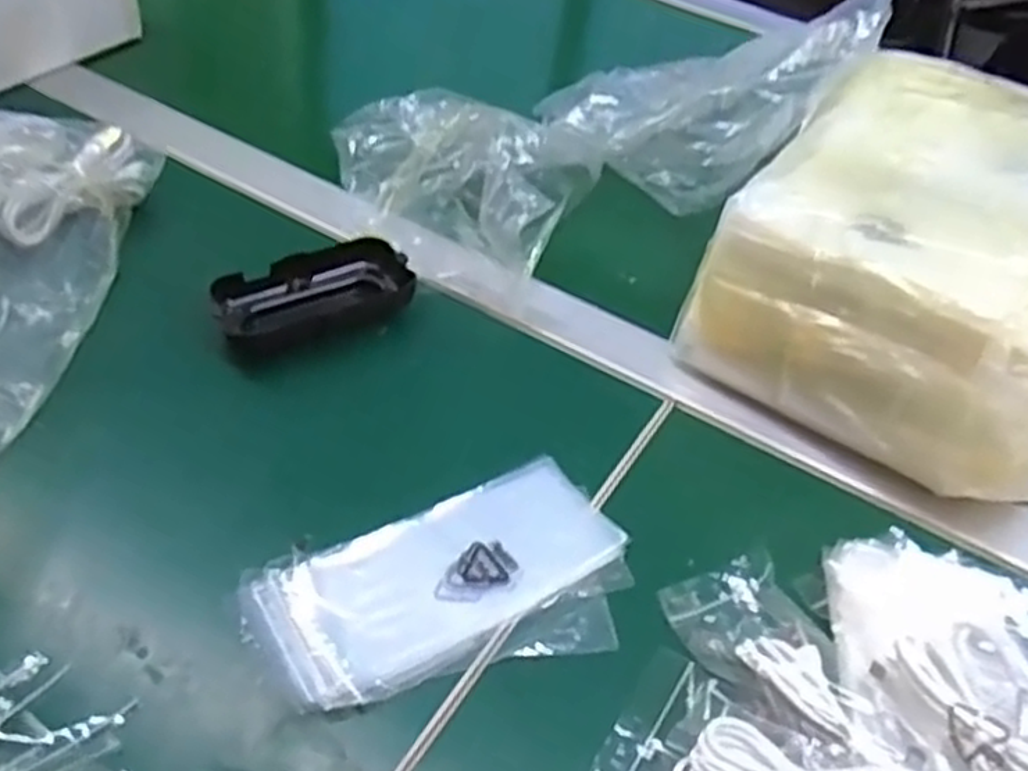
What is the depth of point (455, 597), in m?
0.417
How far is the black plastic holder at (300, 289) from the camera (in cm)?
53.0
